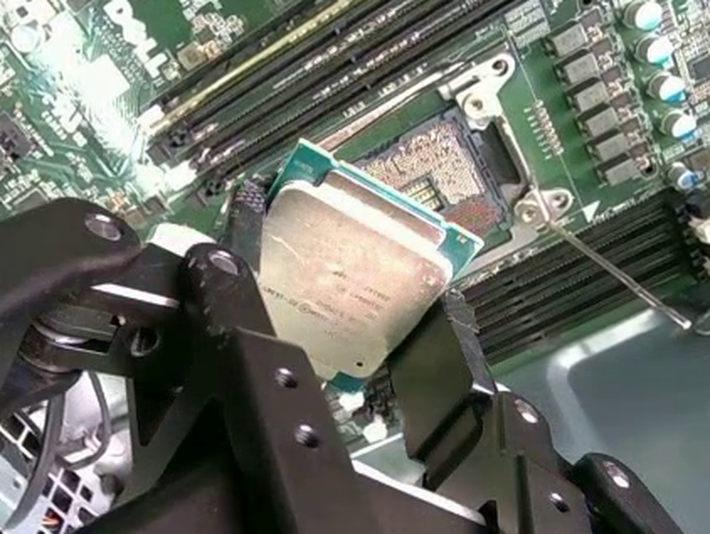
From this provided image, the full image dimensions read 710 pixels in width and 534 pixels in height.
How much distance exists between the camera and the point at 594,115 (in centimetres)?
23.6

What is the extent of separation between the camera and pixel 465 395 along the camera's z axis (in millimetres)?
132

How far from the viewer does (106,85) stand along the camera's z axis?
0.22 meters

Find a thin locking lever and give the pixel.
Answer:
(658, 305)

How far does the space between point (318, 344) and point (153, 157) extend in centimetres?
10.0

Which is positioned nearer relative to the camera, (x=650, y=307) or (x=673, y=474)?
(x=673, y=474)

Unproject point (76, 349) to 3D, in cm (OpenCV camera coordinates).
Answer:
(-4.4, 1.3, 10.1)

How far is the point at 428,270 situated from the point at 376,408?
145 millimetres

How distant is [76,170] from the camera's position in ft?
0.78

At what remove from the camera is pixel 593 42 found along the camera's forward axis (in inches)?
9.01

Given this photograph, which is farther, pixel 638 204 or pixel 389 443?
pixel 389 443

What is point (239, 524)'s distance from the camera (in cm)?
7.0

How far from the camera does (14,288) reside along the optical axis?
0.268 feet

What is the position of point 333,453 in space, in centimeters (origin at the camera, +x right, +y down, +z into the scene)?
(-0.3, 2.2, 7.9)

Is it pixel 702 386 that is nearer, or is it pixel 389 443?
pixel 702 386

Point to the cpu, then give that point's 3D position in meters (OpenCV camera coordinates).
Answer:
(347, 270), at (-0.002, 0.001, 0.148)

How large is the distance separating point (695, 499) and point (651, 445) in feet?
0.08

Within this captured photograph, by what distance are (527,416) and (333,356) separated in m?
0.05

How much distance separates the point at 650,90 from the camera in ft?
0.78
